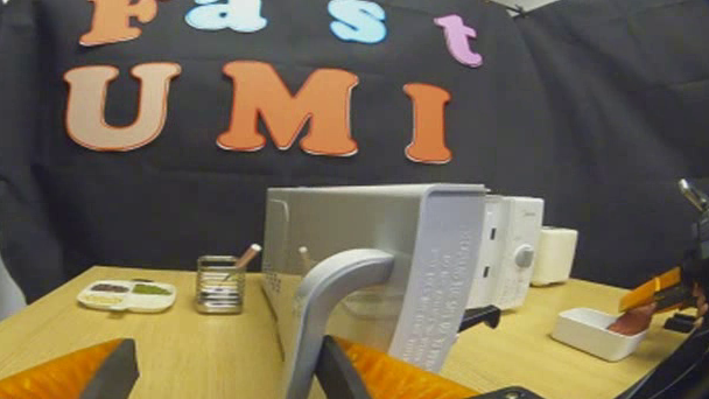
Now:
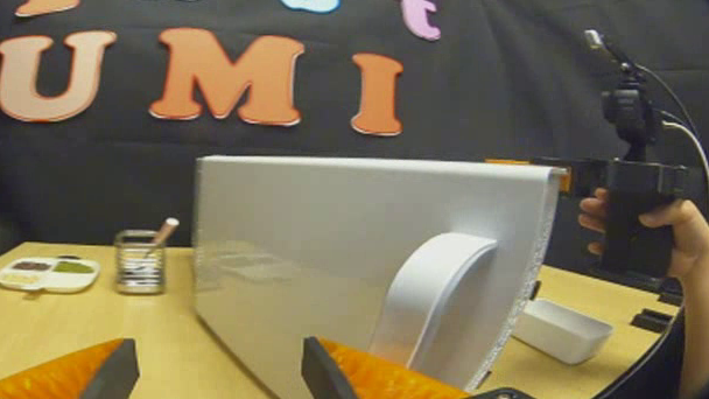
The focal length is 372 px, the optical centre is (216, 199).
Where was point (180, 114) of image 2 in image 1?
[245, 146]
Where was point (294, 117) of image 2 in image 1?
[352, 147]
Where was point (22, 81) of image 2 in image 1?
[90, 110]
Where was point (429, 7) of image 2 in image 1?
[470, 33]
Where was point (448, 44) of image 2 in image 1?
[489, 70]
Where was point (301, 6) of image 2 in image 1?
[352, 37]
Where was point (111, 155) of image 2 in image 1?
[179, 184]
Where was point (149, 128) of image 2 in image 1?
[217, 159]
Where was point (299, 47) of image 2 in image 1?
[353, 79]
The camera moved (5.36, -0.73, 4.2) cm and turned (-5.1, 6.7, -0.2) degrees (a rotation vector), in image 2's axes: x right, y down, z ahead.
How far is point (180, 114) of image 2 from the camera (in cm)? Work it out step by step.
Match in image 1: (245, 146)
Lens distortion: too large to triangulate
Estimated depth ≈ 88.7 cm
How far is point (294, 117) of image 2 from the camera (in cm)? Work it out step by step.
Match in image 1: (352, 147)
Lens distortion: too large to triangulate
Estimated depth ≈ 91.7 cm
